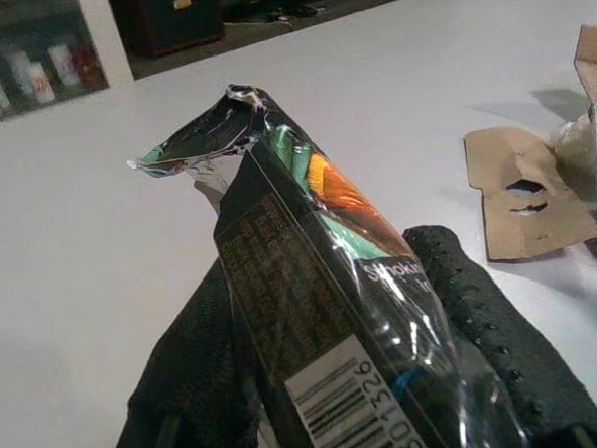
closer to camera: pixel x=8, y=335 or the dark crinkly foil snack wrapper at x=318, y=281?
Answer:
The dark crinkly foil snack wrapper at x=318, y=281.
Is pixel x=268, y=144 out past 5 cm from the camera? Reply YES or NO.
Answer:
YES.
